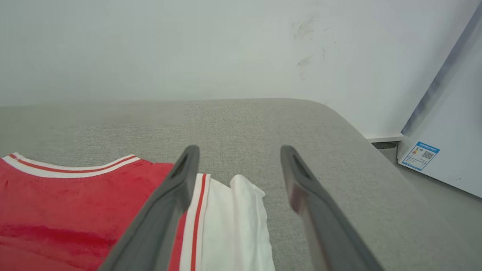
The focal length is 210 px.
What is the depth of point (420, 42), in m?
0.60
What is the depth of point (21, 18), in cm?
41.6
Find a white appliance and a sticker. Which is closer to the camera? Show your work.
White appliance: at (465, 129), depth ≈ 61.5 cm
Sticker: at (420, 155), depth ≈ 73.2 cm
Comparison: 61.5 < 73.2
Closer: white appliance
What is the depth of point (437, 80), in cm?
68.8
